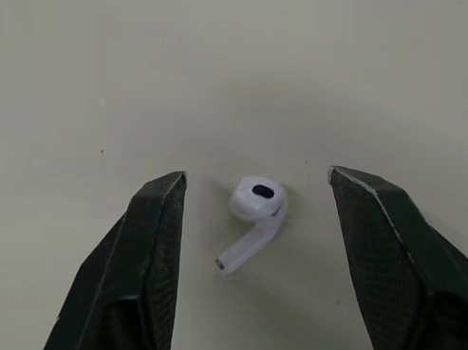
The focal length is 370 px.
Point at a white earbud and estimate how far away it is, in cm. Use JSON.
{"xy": [258, 200], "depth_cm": 11.0}
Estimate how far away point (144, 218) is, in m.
0.071
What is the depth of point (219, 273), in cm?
10.7
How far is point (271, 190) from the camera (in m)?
0.113
